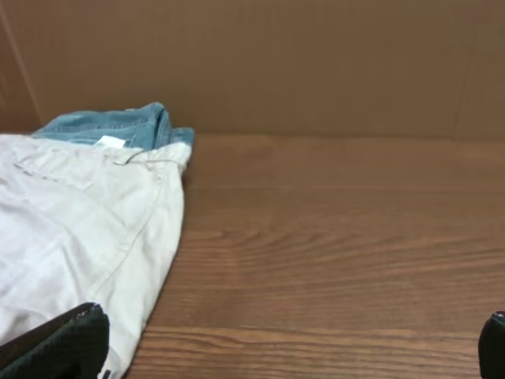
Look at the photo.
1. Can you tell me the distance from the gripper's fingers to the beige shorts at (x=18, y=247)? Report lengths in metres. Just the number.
0.335
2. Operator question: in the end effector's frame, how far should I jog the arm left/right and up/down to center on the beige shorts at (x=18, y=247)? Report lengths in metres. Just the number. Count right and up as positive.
[-0.237, -0.120]
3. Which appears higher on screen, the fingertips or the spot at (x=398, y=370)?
the fingertips
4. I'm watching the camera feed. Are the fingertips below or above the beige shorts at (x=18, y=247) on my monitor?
below
